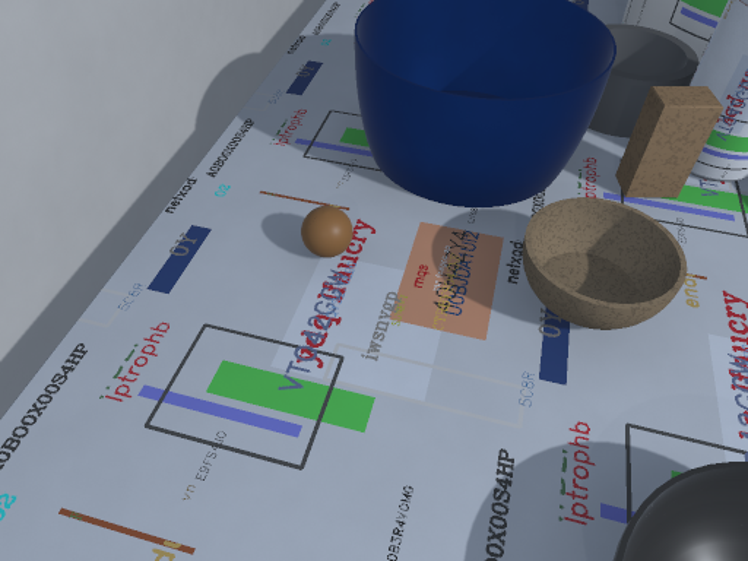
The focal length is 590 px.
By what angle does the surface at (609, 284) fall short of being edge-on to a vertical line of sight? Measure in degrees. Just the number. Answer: 90
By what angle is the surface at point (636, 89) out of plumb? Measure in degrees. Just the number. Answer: 0
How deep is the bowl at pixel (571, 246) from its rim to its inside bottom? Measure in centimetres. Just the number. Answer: 3
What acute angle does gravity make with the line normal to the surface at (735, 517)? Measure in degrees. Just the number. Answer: 41
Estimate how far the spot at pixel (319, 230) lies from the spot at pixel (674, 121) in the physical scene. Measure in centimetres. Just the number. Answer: 23
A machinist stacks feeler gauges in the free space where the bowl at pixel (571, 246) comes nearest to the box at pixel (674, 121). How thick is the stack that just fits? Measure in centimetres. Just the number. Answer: 6
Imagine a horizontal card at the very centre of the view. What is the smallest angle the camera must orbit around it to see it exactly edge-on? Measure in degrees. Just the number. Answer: 48
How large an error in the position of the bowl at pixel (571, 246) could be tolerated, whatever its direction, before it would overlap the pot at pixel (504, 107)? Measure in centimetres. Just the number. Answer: 4
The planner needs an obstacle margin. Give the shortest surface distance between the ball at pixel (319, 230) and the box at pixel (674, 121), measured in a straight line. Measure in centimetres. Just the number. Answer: 20
